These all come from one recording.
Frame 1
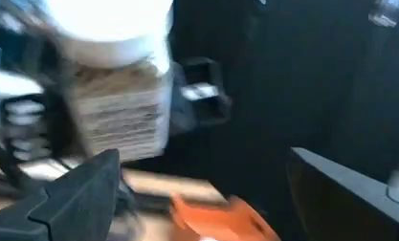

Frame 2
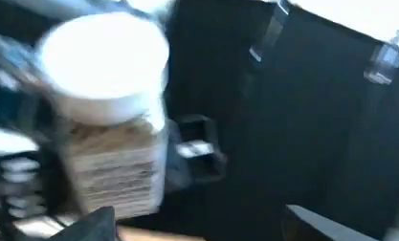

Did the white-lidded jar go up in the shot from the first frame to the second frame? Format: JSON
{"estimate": "no"}

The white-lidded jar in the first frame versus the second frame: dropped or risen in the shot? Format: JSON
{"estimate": "risen"}

